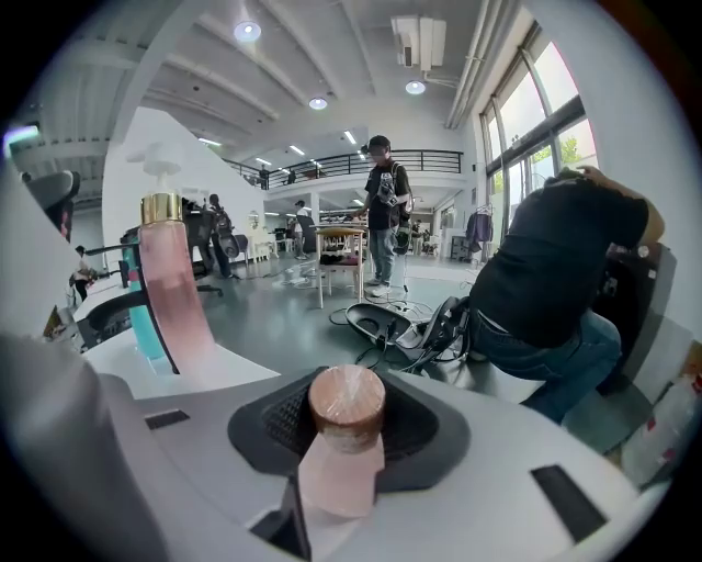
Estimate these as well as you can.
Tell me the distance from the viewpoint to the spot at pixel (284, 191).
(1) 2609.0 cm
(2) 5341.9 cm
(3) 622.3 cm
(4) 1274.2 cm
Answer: (3) 622.3 cm
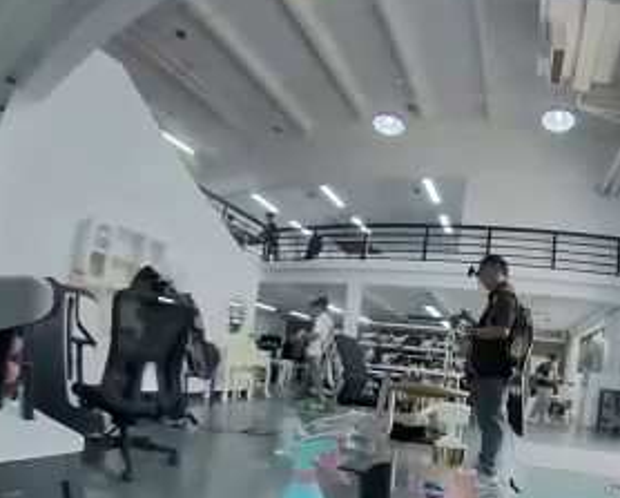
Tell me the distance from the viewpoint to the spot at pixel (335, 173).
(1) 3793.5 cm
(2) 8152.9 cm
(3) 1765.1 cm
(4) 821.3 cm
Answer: (4) 821.3 cm
